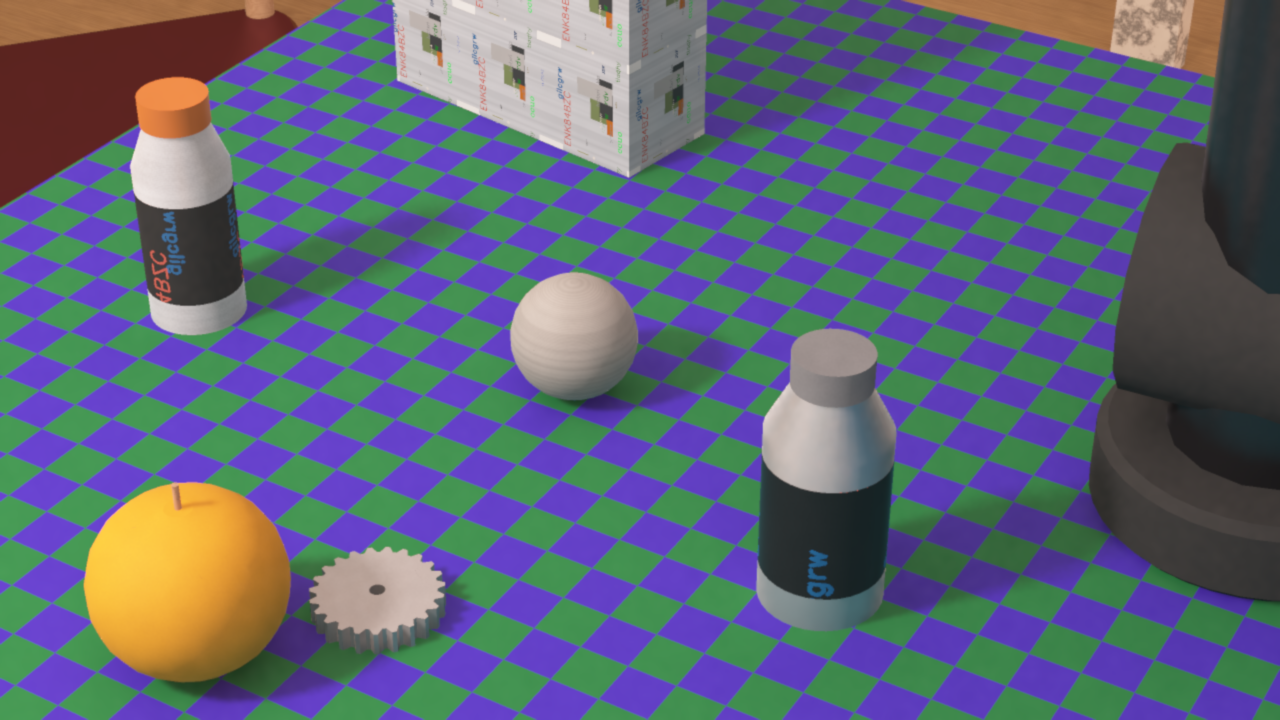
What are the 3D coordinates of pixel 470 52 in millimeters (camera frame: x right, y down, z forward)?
(-85, -155, 1143)

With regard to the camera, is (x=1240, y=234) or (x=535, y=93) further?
(x=535, y=93)

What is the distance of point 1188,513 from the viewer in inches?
32.92

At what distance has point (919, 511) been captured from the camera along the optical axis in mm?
890

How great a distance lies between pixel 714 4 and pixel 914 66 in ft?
0.423

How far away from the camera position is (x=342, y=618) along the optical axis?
82.1 cm

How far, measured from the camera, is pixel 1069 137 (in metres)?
1.143

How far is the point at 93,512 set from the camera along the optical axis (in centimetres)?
88.8

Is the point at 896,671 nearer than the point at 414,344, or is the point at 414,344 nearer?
the point at 896,671

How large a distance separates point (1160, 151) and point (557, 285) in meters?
0.364

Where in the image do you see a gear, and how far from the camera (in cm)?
(377,600), 83.0 cm

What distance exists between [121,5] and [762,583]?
2.686 meters

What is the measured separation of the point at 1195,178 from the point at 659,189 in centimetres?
33.9

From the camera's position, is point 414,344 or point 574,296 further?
point 414,344

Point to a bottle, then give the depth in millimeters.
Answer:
(186, 211), 958 millimeters

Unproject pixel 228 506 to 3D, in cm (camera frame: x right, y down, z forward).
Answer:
(-14.3, 5.1, 79.0)

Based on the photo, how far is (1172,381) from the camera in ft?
2.721

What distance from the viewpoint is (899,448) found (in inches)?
36.39

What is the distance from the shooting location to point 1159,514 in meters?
0.844
